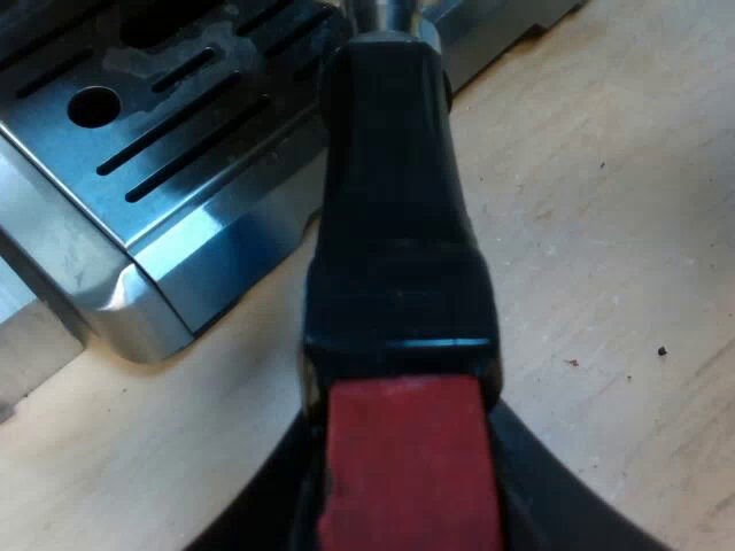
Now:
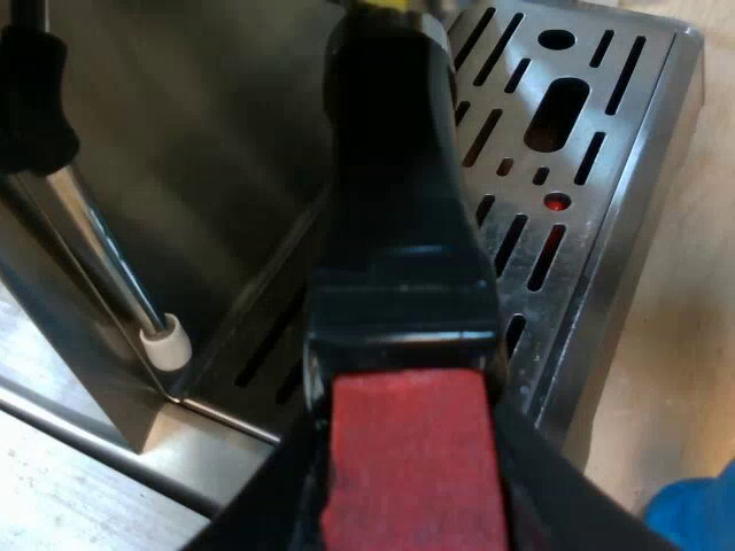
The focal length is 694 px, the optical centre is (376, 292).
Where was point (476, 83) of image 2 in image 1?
out of view
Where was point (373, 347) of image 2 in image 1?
moved
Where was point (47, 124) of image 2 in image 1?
out of view
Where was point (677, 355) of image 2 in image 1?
hidden
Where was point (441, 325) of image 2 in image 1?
moved
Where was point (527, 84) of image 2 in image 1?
out of view
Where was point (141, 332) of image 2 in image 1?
out of view
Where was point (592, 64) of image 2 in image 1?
out of view
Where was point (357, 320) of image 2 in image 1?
moved
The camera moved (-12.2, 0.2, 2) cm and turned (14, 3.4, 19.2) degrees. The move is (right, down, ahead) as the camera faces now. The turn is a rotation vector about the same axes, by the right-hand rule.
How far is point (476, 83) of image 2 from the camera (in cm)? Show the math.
In image 1: out of view, so can't triangulate
Estimated depth ≈ 34.7 cm
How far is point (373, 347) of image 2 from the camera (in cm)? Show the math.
In image 1: it moved, so can't triangulate
Estimated depth ≈ 8.7 cm
